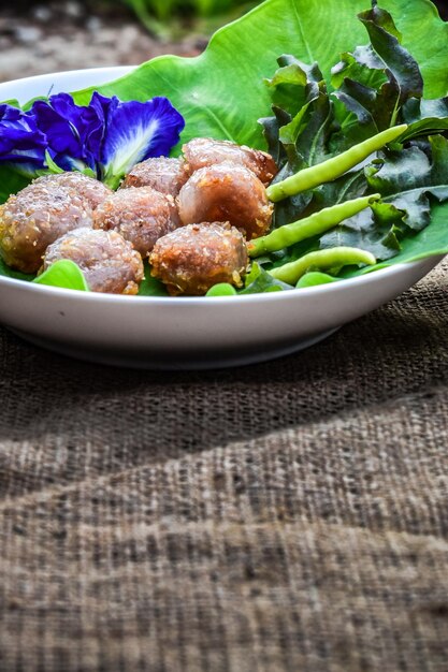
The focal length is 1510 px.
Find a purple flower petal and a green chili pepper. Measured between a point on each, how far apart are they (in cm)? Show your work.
Purple flower petal: pixel (135, 133), depth ≈ 58.4 cm
Green chili pepper: pixel (333, 165), depth ≈ 54.7 cm
Gap across the image ≈ 7.5 cm
Depth gap = 58.4 - 54.7 = 3.7 cm
Distance = √(gap across the image² + depth gap²) = √(7.5² + 3.7²) = 8.4 cm
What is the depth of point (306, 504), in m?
0.446
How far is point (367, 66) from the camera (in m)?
0.574
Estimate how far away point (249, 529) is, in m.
0.436
